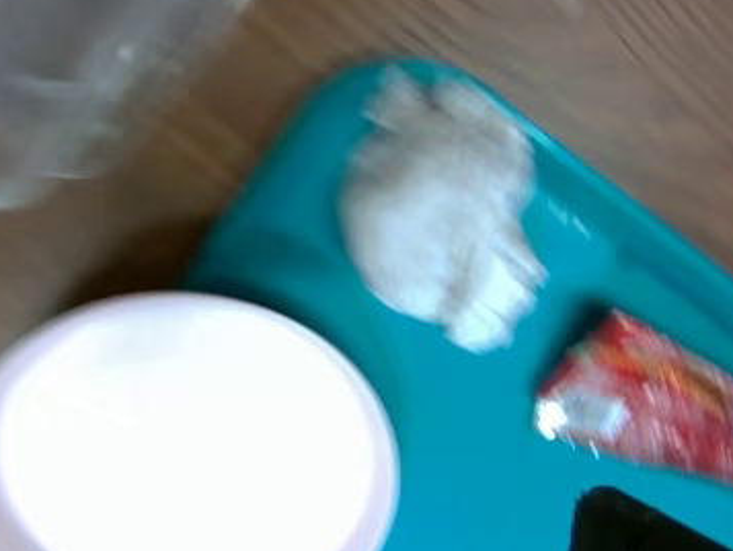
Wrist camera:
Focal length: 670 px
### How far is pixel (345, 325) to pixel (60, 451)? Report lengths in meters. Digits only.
0.139

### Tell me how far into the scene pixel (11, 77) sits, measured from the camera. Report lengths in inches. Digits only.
9.9

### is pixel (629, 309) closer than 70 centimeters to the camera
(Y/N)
Y

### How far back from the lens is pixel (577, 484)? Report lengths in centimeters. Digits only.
33.3

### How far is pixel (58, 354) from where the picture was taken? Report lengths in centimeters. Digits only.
25.3

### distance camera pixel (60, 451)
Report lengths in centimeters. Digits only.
28.0

